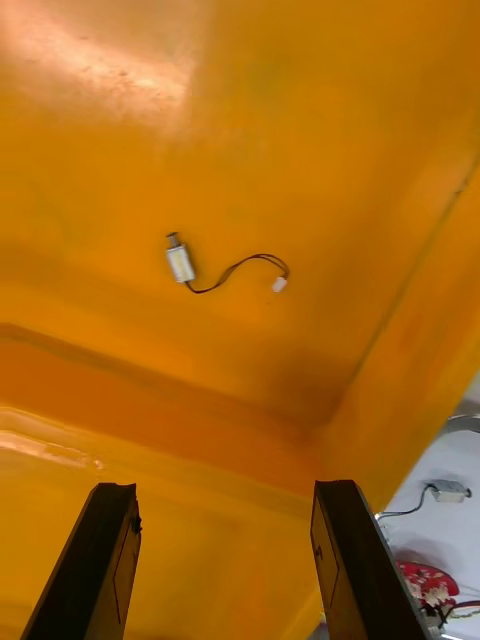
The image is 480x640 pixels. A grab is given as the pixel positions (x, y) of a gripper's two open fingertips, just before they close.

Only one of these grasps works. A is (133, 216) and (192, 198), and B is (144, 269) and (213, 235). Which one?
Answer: B

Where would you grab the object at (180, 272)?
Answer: [[154, 265], [206, 247]]

